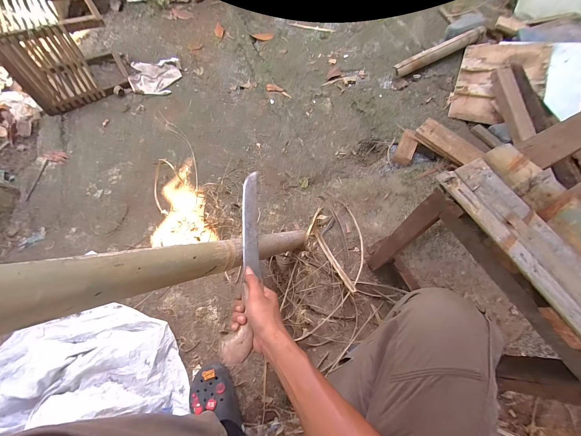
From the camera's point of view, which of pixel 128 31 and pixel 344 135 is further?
pixel 128 31

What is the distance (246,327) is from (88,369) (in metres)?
0.481

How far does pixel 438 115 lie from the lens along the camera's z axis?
1093 mm

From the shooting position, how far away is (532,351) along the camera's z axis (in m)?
0.685

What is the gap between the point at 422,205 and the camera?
18.09 inches

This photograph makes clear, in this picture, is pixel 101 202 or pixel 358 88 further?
pixel 358 88

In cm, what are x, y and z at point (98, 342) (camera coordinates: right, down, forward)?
(-48.4, 31.5, 62.7)

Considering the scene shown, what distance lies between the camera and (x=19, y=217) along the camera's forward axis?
33.76 inches

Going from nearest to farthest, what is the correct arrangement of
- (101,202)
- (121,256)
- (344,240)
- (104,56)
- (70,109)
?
(121,256) < (344,240) < (101,202) < (70,109) < (104,56)

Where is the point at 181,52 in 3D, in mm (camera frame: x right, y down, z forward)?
(-571, -864, 1302)

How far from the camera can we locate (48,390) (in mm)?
579

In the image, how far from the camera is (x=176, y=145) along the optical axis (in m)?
1.005

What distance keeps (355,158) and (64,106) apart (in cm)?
124.0

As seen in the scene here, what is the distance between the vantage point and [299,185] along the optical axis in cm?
92.3

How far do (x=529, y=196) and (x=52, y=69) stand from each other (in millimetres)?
1509

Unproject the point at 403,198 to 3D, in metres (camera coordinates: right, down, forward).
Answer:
(0.406, -0.071, 0.891)

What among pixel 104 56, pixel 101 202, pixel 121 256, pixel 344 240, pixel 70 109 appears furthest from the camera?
pixel 104 56

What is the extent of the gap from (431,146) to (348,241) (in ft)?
1.875

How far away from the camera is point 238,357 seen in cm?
38.6

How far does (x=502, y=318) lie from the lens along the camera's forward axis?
74.1cm

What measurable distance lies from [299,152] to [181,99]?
61.7 centimetres

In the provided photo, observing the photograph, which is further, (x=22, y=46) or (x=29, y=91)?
(x=29, y=91)

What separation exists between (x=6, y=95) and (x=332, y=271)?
1.561m
